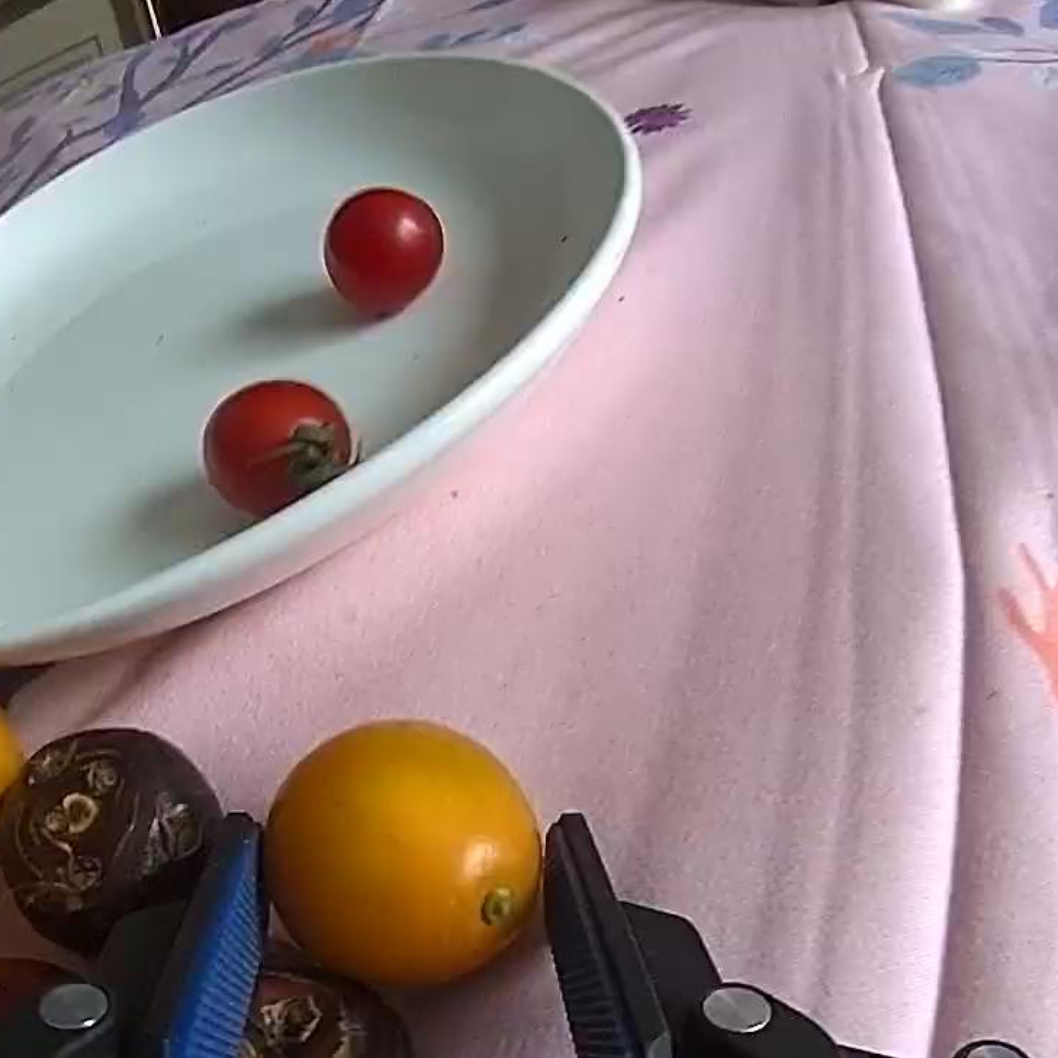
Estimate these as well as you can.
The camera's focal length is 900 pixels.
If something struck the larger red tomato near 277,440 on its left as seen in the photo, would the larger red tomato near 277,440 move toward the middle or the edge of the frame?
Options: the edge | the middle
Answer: the middle
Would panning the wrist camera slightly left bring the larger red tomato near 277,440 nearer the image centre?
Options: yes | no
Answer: yes
